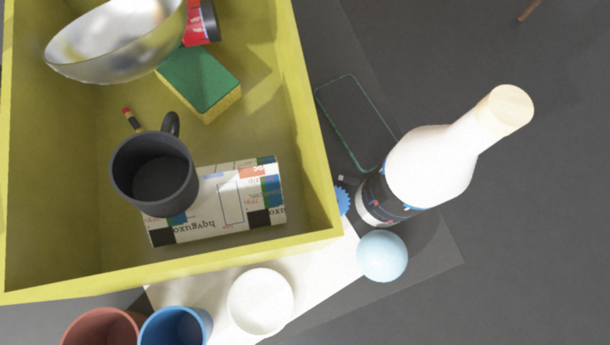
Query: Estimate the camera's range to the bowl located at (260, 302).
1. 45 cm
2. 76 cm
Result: 1. 45 cm
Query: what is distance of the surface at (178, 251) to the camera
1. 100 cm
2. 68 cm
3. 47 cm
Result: 3. 47 cm
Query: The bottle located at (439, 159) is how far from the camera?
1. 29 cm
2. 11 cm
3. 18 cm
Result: 1. 29 cm
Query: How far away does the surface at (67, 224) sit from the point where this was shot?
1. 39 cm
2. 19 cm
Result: 1. 39 cm
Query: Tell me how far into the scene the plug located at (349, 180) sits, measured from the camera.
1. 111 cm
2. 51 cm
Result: 2. 51 cm
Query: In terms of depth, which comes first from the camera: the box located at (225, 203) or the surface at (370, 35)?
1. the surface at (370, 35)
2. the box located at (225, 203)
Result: 2. the box located at (225, 203)
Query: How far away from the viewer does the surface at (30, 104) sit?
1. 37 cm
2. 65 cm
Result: 1. 37 cm
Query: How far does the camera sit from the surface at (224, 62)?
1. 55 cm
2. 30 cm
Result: 1. 55 cm
